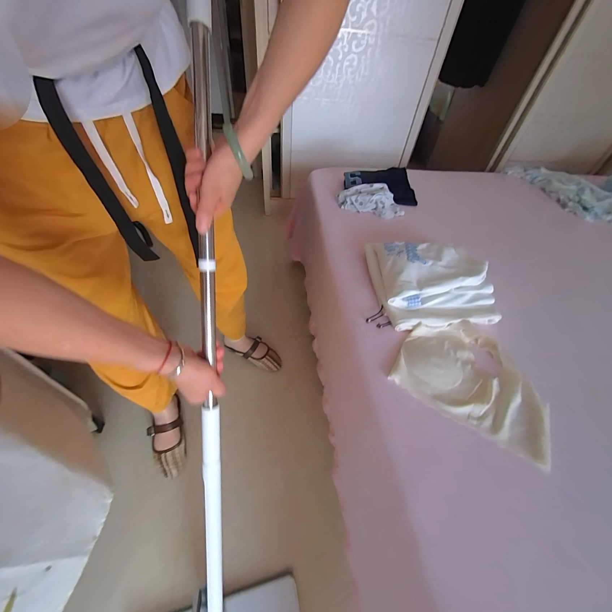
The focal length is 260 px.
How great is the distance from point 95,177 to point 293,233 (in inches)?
37.85

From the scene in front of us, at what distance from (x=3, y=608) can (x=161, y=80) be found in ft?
2.611

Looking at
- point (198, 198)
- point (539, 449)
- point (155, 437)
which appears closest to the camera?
point (198, 198)

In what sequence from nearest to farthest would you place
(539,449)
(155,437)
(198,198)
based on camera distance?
(198,198), (539,449), (155,437)

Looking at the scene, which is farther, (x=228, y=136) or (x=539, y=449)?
(x=539, y=449)

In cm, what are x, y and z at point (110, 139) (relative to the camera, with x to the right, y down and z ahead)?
(-28.9, -24.6, 38.2)

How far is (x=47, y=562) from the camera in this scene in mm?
438

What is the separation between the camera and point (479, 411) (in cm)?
45.1

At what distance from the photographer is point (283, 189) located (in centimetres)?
159.9

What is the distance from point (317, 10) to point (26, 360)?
79.9 cm

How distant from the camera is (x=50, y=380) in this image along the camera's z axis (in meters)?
0.605

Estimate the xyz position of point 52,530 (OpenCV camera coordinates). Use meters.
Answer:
(-0.439, 0.389, 0.447)

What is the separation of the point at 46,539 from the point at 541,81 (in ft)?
7.869

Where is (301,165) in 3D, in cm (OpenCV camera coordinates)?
(-2.6, -81.7, 150.2)

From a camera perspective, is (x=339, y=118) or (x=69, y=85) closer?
(x=69, y=85)

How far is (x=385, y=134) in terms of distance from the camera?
1386 mm

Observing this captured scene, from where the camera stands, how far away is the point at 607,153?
146.8cm

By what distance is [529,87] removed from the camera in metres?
1.346

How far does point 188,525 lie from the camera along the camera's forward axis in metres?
0.672

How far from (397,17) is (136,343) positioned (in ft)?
5.264

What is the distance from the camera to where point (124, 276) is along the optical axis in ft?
1.617

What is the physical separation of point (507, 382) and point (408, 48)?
1482mm

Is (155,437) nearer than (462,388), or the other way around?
(462,388)
